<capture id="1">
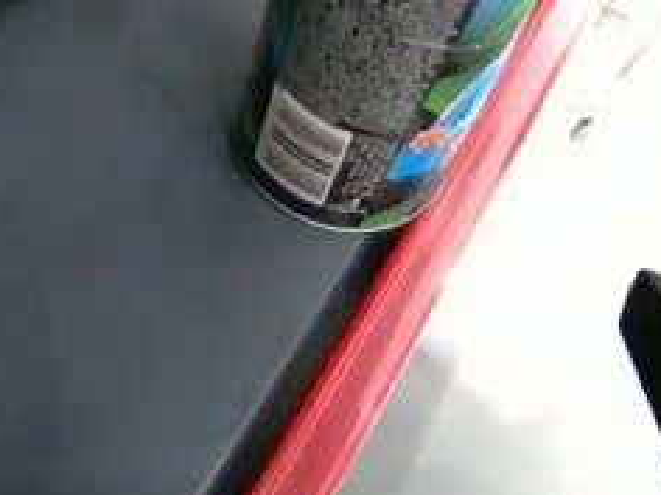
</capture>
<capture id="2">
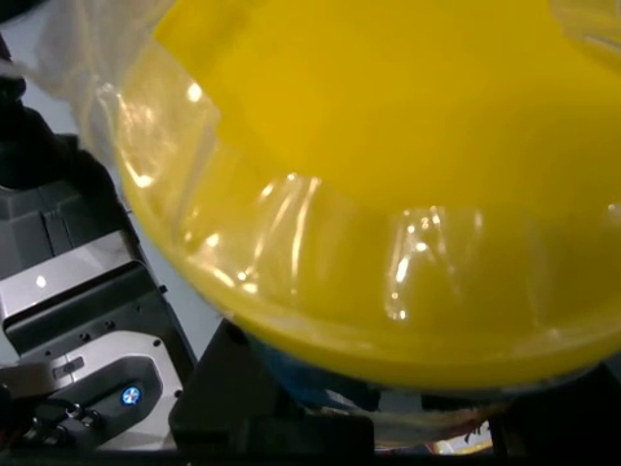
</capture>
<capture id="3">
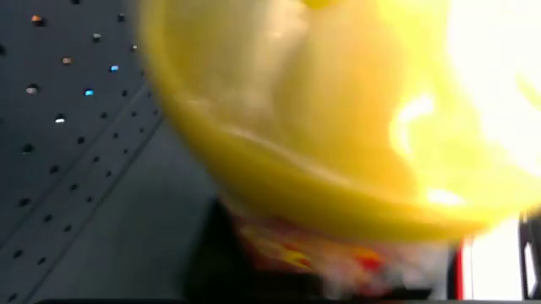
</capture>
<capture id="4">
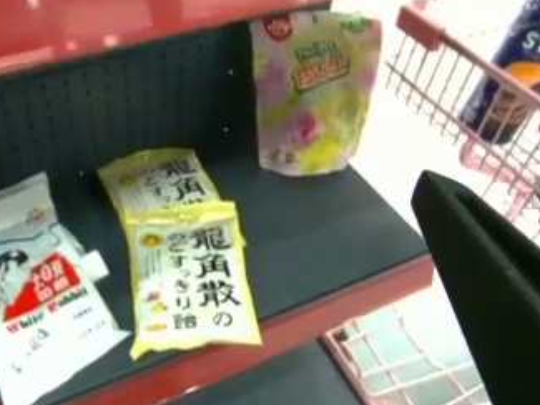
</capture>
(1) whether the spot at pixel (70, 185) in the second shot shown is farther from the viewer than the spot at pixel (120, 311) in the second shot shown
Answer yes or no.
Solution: Yes.
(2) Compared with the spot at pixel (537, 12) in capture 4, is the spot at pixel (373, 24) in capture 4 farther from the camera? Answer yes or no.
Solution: Yes.
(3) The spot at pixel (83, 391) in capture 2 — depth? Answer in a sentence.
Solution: Measured from the camera, the spot at pixel (83, 391) in capture 2 is 43.6 cm away.
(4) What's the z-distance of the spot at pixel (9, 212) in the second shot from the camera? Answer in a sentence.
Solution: The picture puts the spot at pixel (9, 212) in the second shot at a depth of 53.4 cm.
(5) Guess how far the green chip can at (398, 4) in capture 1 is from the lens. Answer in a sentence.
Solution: From the lens, the green chip can at (398, 4) in capture 1 is about 20.8 cm away.
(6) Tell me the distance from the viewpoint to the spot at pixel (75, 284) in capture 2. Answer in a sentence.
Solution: The range from the camera to the spot at pixel (75, 284) in capture 2 is 47.9 cm.
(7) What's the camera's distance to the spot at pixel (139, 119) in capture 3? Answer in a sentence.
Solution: The spot at pixel (139, 119) in capture 3 has a depth from the camera of 25.2 cm.
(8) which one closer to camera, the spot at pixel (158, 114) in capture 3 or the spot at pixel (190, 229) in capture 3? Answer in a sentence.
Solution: Comparing the spot at pixel (158, 114) in capture 3 with the spot at pixel (190, 229) in capture 3, the nearer to the camera is the spot at pixel (190, 229) in capture 3.
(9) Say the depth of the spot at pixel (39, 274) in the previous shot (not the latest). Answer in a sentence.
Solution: The scene depth at the spot at pixel (39, 274) in the previous shot (not the latest) is 19.6 cm.
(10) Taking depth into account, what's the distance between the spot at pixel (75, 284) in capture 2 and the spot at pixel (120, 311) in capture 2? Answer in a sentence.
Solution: In the real scene, the spot at pixel (75, 284) in capture 2 and the spot at pixel (120, 311) in capture 2 are separated by 5.5 cm, point to point.
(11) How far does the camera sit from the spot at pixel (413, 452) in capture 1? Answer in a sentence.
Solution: The range from the camera to the spot at pixel (413, 452) in capture 1 is 122.8 cm.
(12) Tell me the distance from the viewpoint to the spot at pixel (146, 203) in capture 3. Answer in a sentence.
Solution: The camera is separated from the spot at pixel (146, 203) in capture 3 by 23.1 cm.
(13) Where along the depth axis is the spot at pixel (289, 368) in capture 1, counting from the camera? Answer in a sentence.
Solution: The range from the camera to the spot at pixel (289, 368) in capture 1 is 24.6 cm.
